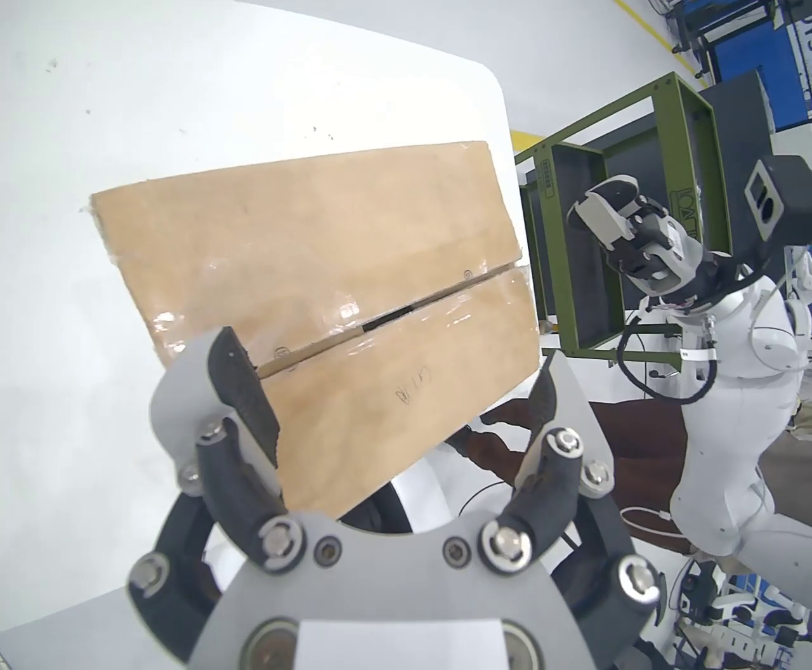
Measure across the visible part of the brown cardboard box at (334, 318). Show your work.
Physical size: about 24.1 cm
Edge pixels: (285, 161), (385, 482)
Apparent size = sqrt((385 - 285)^2 + (482 - 161)^2) = 336 px
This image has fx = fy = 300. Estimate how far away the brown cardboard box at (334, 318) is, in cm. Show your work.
Depth = focal length * physical size / apparent size = 300 * 24.1 / 336 = 21.5 cm
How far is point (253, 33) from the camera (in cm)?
32.1
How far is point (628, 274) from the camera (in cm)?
26.6
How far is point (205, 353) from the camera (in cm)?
9.0
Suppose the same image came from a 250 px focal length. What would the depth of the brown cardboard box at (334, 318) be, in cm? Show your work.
Depth = focal length * physical size / apparent size = 250 * 24.1 / 336 = 17.9 cm
